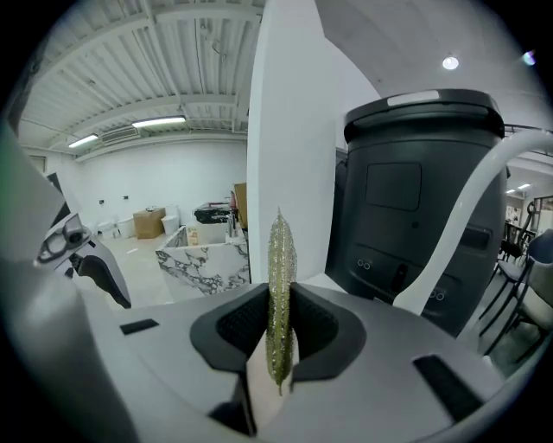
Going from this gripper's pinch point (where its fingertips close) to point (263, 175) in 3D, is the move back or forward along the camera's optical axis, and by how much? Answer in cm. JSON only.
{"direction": "forward", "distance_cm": 19.3}

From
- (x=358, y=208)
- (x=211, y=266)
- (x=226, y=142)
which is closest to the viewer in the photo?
(x=358, y=208)

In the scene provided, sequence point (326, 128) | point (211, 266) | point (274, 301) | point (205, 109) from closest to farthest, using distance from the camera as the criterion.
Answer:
point (274, 301) < point (326, 128) < point (211, 266) < point (205, 109)

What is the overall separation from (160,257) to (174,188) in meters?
3.661

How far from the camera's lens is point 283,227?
11.1 cm

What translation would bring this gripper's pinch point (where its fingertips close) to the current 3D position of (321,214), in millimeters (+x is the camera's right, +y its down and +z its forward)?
(135, -71, 284)

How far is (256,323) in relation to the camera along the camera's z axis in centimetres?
7.9

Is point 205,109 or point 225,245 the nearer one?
point 225,245

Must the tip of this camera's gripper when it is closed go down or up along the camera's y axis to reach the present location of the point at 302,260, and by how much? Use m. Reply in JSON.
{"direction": "down", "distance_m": 0.075}

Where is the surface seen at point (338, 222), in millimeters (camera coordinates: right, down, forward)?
(230, 10, 491)

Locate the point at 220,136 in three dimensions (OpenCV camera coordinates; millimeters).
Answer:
(-1612, -2286, 3042)

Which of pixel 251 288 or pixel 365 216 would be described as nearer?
pixel 251 288

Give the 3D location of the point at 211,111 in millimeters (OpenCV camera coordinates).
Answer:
(-1489, -2364, 2165)

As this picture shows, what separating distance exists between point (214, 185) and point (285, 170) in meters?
3.814

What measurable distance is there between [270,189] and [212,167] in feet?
12.715

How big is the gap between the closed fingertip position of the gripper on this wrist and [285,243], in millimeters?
36

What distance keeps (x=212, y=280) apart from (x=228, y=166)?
3666 millimetres

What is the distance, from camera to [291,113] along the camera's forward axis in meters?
0.287

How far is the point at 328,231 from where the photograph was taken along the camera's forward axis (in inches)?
16.42

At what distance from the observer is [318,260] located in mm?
427

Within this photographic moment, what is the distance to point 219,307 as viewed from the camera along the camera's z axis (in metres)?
0.060

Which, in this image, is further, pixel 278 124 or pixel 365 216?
pixel 365 216

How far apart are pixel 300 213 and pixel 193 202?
155.69 inches

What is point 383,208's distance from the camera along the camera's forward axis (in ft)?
1.046

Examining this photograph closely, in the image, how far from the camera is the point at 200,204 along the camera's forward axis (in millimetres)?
3454

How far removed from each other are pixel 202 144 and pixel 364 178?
13.778 ft

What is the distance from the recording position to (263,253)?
0.343 metres
